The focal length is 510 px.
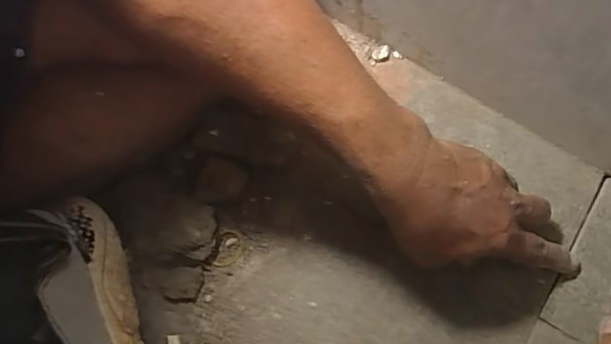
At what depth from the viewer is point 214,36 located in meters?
0.289

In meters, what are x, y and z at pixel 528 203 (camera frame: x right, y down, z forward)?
(0.168, 0.024, 0.373)

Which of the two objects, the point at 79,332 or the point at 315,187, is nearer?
the point at 79,332

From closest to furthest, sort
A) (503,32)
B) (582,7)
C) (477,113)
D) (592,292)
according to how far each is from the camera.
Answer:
(582,7)
(503,32)
(592,292)
(477,113)

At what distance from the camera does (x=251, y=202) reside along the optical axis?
0.447 meters

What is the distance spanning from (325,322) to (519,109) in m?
0.240

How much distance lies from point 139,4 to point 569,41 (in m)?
0.261

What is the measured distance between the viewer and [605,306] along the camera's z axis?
0.396m

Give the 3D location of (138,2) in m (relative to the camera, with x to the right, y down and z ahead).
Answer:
(-0.090, -0.093, 0.286)

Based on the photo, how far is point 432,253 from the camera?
0.344 meters

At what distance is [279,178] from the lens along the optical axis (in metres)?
0.450

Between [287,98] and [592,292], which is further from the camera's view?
[592,292]

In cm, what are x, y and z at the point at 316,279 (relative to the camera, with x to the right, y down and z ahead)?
(1.1, 8.9, 42.7)

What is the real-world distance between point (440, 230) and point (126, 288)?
0.238 m

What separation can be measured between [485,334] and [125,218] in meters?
0.305

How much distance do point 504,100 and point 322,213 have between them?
0.599ft

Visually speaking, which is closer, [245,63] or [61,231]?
[245,63]

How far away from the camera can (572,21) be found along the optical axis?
0.981ft

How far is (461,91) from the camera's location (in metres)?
0.454

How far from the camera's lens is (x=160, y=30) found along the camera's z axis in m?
0.293

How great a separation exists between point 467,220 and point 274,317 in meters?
0.181

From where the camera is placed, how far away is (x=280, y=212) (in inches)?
17.49

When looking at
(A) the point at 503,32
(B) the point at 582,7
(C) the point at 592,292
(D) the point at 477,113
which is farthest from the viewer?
(D) the point at 477,113
